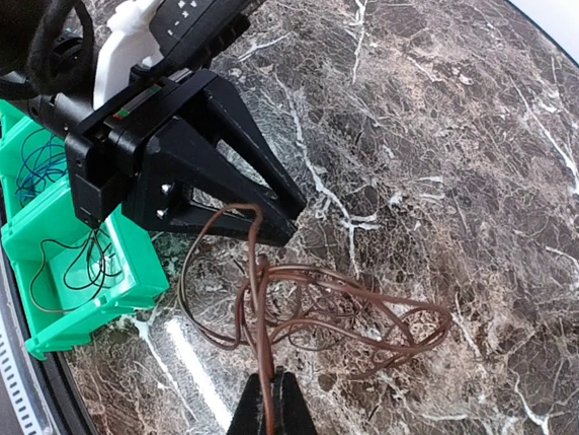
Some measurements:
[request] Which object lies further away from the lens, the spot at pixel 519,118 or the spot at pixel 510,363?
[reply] spot at pixel 519,118
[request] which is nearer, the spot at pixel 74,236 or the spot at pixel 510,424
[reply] spot at pixel 510,424
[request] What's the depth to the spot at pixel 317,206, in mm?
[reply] 311
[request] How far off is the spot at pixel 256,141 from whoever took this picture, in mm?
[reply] 166
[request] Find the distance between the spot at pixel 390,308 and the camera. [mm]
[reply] 277
